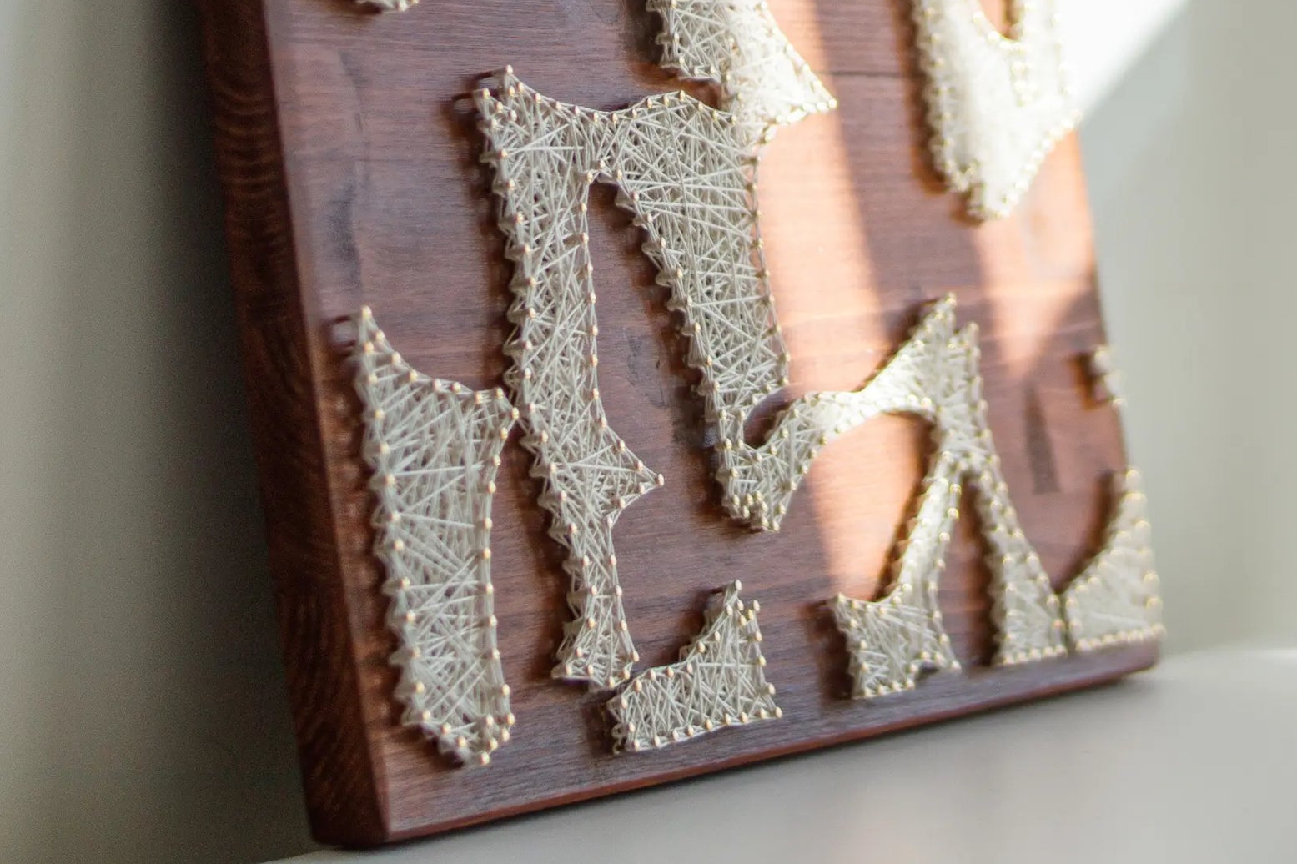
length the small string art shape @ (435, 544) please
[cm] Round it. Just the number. 10
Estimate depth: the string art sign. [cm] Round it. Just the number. 71
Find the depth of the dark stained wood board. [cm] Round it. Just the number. 71
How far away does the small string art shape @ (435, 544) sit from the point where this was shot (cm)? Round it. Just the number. 65
